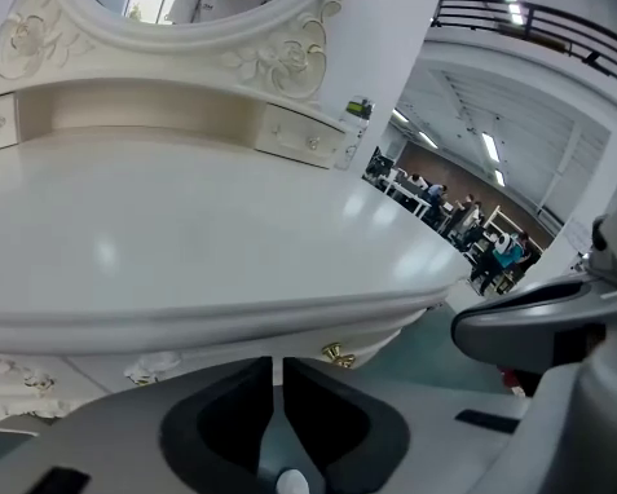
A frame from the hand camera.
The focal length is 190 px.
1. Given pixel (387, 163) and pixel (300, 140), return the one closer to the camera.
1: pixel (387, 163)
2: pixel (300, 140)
2
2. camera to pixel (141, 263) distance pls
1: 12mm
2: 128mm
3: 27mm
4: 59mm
4
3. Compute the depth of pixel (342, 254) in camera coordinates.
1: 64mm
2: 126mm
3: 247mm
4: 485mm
2
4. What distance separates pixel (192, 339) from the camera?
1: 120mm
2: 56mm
2
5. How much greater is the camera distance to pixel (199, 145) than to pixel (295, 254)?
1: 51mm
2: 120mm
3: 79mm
2
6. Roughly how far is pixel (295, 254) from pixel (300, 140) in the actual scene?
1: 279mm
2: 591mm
1
